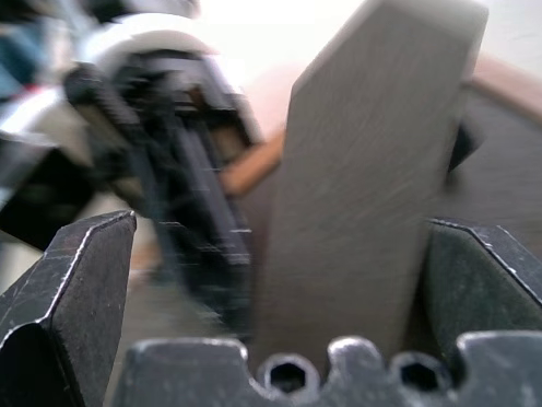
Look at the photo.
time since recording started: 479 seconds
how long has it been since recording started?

479 seconds

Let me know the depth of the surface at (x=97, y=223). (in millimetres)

That's 81 mm.

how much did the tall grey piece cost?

can't tell its price from a photo.

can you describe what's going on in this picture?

it's a close-up from a gripper, with dark, worn metal jaws at the left and right edges and a tall, plain grey piece between them. behind that is a blurry background with some black and white equipment and something orange-brown. the top of the view is very bright.

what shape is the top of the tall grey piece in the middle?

slanted, coming to an angled point

